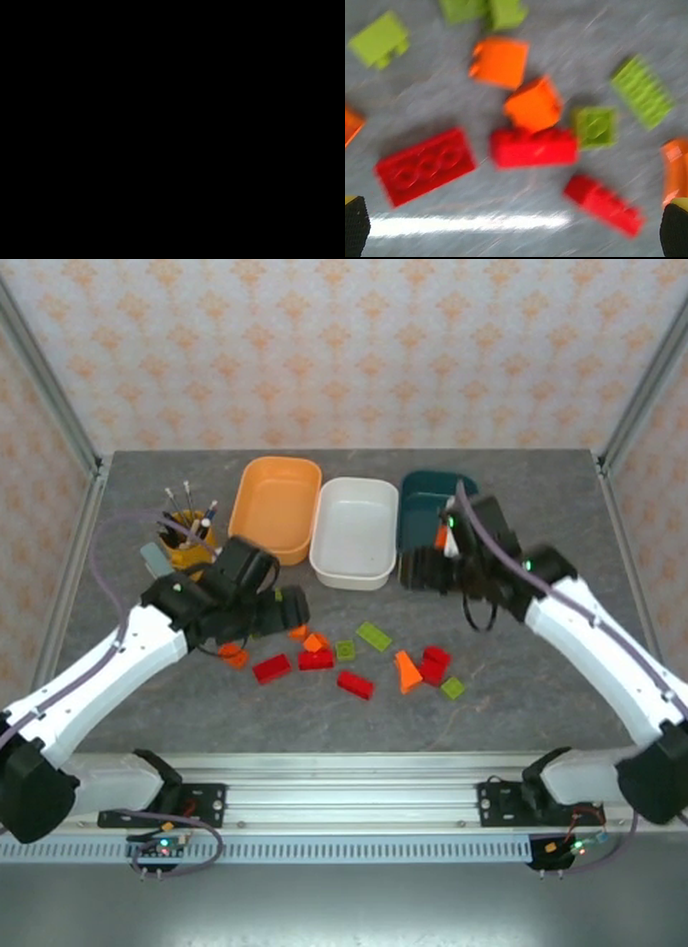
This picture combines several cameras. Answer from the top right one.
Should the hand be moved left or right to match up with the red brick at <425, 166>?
Left, I think.
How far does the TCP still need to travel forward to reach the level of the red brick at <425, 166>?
About 10.8 cm.
